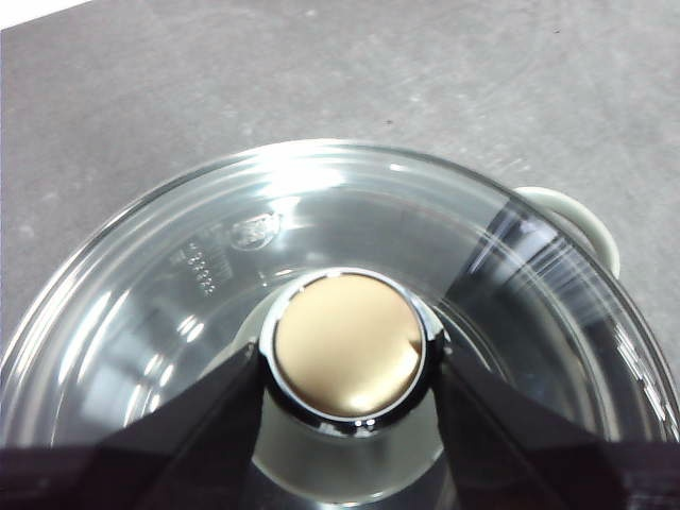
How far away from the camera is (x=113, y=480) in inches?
2.33

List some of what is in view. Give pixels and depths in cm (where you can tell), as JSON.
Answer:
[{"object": "pot side handle", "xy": [563, 207], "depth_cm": 24.9}, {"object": "glass lid", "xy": [192, 276]}]

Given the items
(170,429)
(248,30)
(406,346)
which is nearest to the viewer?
(170,429)

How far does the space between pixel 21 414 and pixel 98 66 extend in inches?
14.86

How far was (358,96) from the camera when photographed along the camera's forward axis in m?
0.449

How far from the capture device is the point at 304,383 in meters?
0.111

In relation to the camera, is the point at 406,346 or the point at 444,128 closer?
the point at 406,346

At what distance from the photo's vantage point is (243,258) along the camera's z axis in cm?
22.9

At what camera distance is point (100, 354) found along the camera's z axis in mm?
192

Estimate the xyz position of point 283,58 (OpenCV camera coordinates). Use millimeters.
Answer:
(-62, -190, 467)

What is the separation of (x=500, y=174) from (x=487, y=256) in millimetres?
203

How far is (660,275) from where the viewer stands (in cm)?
37.5

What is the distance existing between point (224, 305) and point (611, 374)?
17.1 cm

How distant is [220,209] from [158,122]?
0.801 feet

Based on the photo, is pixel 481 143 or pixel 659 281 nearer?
pixel 659 281

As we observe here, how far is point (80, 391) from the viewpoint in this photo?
18.5cm

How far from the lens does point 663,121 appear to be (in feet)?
1.500

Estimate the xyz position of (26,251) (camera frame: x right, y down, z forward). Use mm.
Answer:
(-235, -3, 354)
